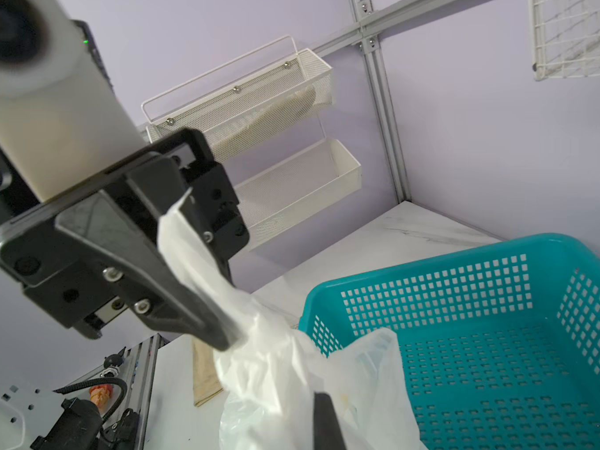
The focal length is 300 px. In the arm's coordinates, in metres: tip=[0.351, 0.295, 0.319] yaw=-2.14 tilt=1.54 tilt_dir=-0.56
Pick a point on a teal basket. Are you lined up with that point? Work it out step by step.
Teal basket: pixel (570, 400)
Spot straight below the gripper: (304, 409)
Gap right in the picture: about 0.198 m
Gap up in the picture: about 0.141 m
Picture right, in the arm's axes = (cos(yaw), sin(yaw)) = (cos(-2.14), sin(-2.14)) = (-0.539, -0.842)
Picture up, in the arm's axes = (-sin(yaw), cos(yaw)) = (0.842, -0.539)
Move = gap right * picture right + gap up * picture up = 0.198 * (-0.539, -0.842) + 0.141 * (0.842, -0.539) = (0.012, -0.243) m
New position = tip + move = (0.351, 0.295) + (0.012, -0.243) = (0.363, 0.052) m
Distance to move = sqrt(0.012^2 + (-0.243)^2) = 0.243 m
Lined up (within 0.02 m)? 0.243 >= 0.02, so no
